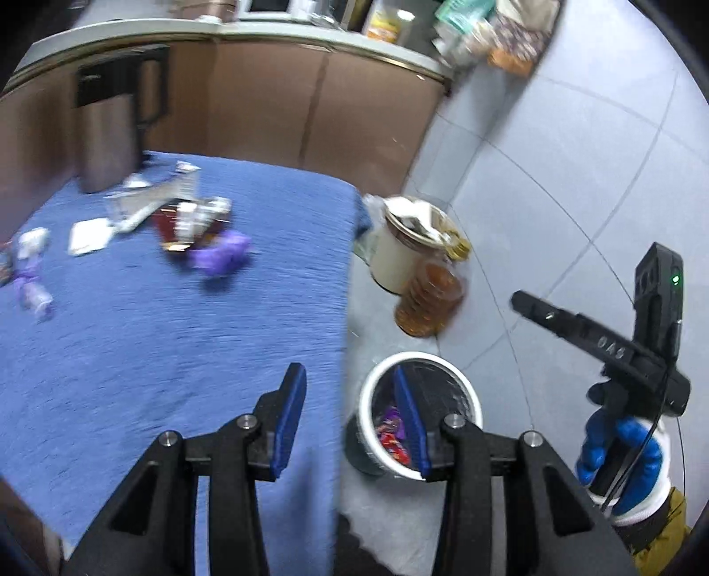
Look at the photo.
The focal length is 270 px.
the surface at 280,445 z distance from camera (mm) = 71
the surface at 536,453 vs the surface at 292,157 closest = surface at 536,453
distance camera to the surface at 335,293 (mm) = 279
